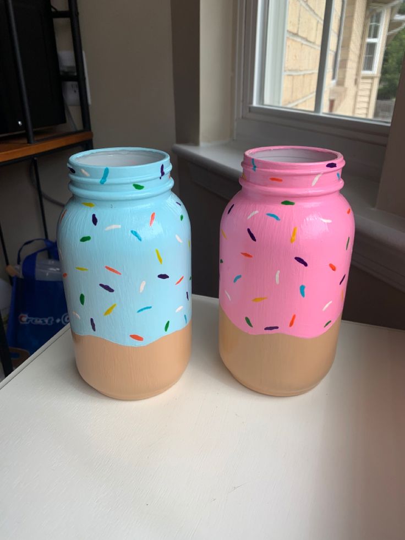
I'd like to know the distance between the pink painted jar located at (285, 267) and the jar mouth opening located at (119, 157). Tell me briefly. The distance is about 15.1 centimetres.
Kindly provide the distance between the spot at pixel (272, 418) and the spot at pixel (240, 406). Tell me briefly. Roughly 2.5 centimetres in a straight line.
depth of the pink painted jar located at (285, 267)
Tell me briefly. 37.2 centimetres.
